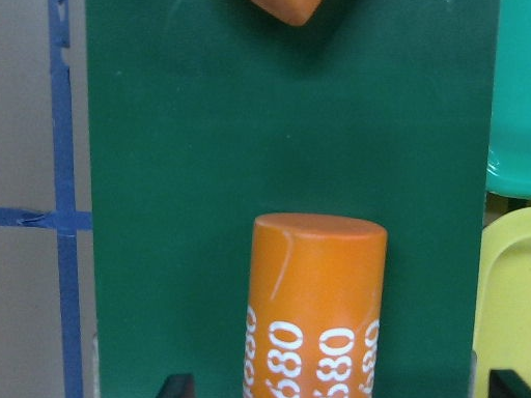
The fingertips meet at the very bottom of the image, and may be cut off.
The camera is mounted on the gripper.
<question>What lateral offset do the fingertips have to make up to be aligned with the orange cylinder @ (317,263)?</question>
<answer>0.3 inches to the left</answer>
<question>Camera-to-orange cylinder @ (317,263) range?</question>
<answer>5.5 inches</answer>
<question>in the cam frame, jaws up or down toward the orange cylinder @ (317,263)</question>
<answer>up</answer>
